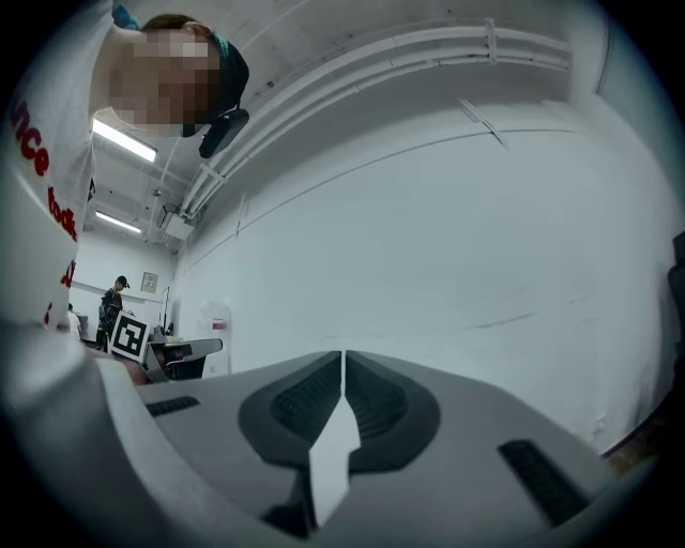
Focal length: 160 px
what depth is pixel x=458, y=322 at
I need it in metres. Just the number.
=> 0.554
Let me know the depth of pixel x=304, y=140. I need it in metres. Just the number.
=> 1.458
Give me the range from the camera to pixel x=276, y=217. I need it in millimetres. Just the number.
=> 1257
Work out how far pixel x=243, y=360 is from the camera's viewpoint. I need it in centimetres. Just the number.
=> 106.9
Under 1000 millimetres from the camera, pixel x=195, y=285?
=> No.
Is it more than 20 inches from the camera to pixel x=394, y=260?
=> Yes.
